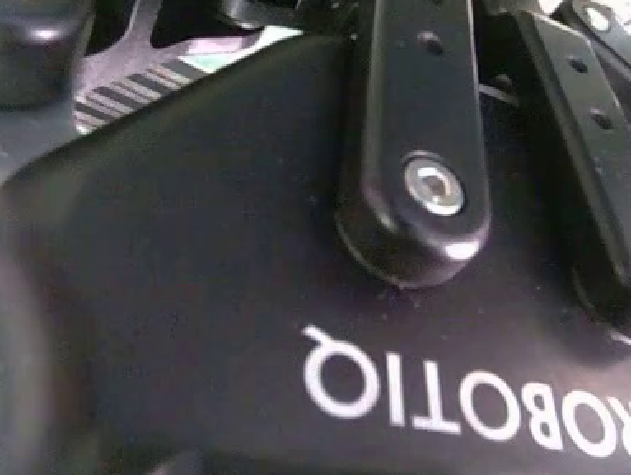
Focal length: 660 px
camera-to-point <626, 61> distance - 11.9 cm.
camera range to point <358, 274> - 7.2 cm.
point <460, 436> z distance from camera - 6.4 cm.
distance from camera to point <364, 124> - 7.8 cm.
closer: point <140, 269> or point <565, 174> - Point <140, 269>.
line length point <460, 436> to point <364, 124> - 3.7 cm.
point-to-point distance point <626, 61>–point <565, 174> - 4.6 cm.
